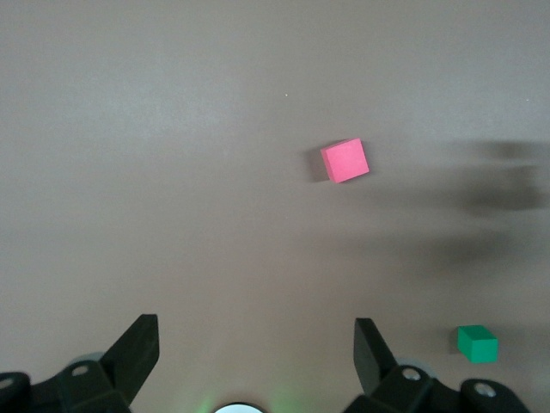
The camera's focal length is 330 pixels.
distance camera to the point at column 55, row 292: 654 millimetres.
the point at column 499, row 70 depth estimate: 584 millimetres.
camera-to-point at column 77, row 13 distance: 559 millimetres.
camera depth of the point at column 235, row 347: 681 millimetres.
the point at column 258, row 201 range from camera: 625 millimetres.
